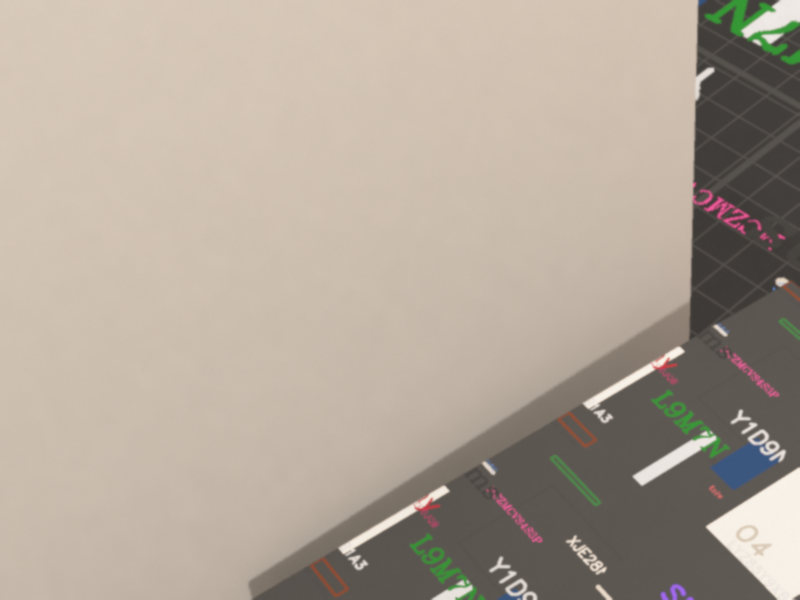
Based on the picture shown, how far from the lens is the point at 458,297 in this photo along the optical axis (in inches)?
19.18

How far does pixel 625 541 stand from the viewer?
486 millimetres

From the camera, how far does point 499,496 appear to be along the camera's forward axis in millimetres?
499

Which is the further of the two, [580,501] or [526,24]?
[580,501]

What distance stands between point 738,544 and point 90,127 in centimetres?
19.8

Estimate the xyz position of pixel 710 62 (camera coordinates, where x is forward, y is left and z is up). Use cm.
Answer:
(70.2, -11.0, 8.4)

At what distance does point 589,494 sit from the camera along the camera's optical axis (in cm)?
49.6

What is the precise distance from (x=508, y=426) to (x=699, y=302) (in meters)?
0.116

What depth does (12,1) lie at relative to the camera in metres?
0.349

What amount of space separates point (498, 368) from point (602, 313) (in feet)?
0.121

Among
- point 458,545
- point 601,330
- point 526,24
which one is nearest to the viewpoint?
point 526,24

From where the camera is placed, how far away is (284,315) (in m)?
0.448

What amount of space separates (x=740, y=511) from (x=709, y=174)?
0.200 meters

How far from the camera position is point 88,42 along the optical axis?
366 mm

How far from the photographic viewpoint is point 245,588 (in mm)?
498

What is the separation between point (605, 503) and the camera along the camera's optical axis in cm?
49.4

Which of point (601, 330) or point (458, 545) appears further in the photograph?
point (601, 330)

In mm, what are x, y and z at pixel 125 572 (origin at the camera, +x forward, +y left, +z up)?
(463, 64, -64)

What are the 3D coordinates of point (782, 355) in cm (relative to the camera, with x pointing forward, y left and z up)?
(52.1, -10.0, -1.5)

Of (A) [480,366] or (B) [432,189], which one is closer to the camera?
(B) [432,189]

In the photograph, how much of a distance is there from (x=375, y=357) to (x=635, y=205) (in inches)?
3.36

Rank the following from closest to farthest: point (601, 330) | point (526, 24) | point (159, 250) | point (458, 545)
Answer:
point (159, 250)
point (526, 24)
point (458, 545)
point (601, 330)

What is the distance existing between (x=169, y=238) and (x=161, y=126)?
0.029 metres
